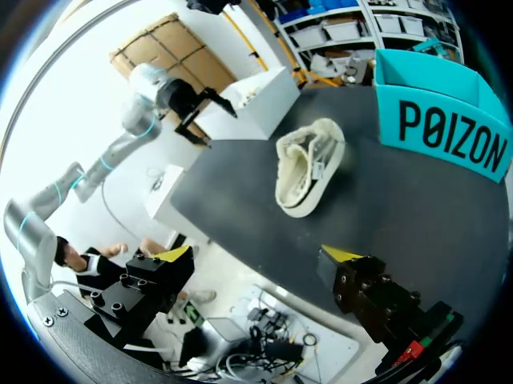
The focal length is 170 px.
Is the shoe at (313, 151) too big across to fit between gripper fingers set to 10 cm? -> Yes
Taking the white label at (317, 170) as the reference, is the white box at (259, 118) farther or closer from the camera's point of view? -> Farther
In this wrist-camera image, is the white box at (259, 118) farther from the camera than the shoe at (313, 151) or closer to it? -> Farther
